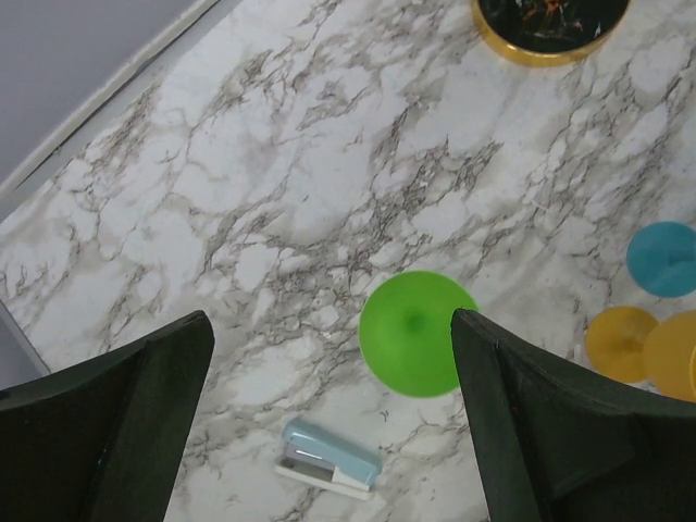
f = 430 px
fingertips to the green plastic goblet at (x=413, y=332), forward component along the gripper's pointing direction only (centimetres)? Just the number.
6.1

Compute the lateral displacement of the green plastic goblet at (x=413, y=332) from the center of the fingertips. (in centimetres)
right 4.7

